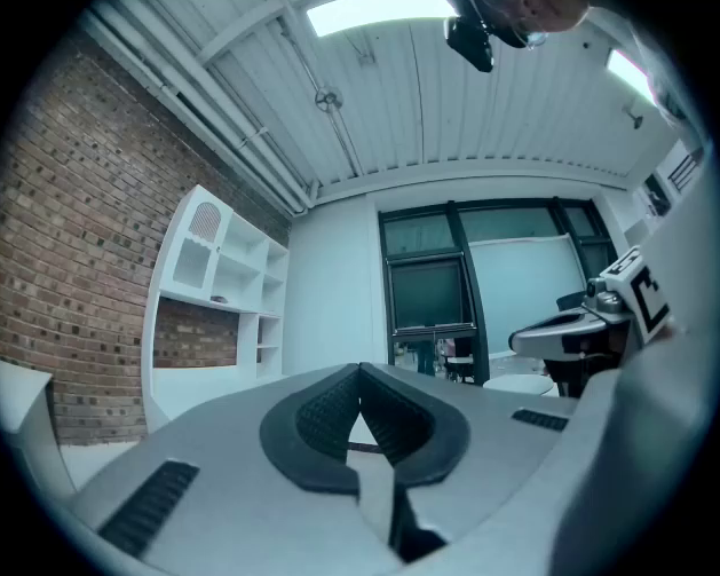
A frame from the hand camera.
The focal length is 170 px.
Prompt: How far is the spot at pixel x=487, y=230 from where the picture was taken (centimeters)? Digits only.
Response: 176.3

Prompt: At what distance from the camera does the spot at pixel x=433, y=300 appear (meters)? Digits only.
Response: 1.834

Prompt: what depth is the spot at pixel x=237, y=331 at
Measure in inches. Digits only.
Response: 50.3

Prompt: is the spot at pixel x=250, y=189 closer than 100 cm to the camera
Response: no

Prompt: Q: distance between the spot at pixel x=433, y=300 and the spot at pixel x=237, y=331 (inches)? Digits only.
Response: 77.0

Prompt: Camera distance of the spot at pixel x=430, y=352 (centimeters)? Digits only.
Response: 169.6

